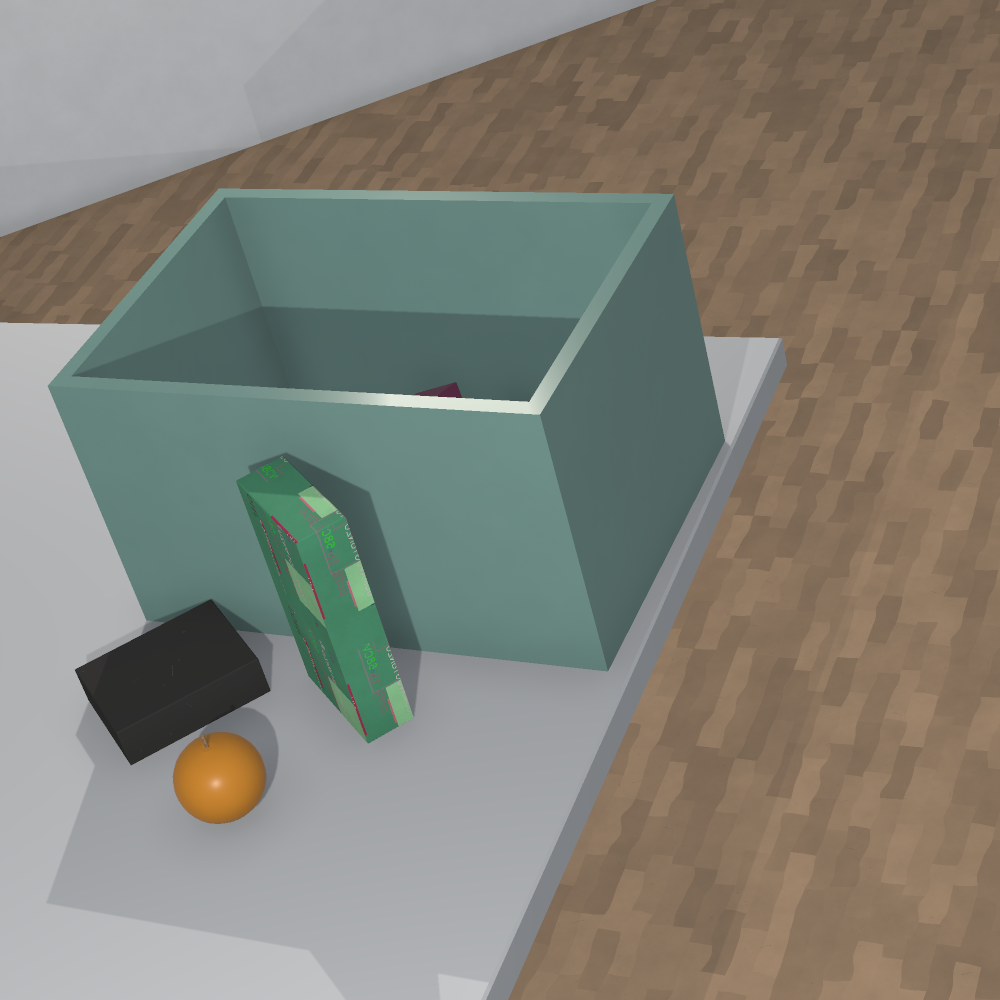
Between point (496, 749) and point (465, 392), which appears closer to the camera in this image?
point (496, 749)

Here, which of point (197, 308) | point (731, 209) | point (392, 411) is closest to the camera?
point (392, 411)

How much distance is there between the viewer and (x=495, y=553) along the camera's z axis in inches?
59.91

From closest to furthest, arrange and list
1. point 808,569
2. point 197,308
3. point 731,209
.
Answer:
point 197,308 < point 808,569 < point 731,209

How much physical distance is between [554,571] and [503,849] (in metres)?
0.190

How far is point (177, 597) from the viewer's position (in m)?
1.685

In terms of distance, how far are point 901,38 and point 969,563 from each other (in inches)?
53.95

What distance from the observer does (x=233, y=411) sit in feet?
5.025

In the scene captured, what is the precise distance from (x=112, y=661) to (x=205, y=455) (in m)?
0.177

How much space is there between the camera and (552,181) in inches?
144.27

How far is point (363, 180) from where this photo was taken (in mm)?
3813

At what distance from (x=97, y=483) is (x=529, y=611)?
33.5 centimetres

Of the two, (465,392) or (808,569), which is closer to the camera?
(465,392)

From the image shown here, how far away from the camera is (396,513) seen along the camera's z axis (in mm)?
1534

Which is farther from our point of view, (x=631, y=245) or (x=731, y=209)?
(x=731, y=209)

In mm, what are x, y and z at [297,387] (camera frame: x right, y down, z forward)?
(-166, -92, 1856)

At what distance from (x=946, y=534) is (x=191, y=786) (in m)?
1.479

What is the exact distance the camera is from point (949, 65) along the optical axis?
12.042 ft

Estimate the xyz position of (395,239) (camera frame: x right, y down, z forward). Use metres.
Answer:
(-0.079, -0.197, 1.713)

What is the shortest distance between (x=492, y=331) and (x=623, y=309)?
219 millimetres

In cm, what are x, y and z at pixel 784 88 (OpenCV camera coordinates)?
(46.8, -67.7, 373.5)

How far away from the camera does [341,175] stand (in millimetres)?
3845

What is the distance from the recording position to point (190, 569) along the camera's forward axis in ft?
5.440
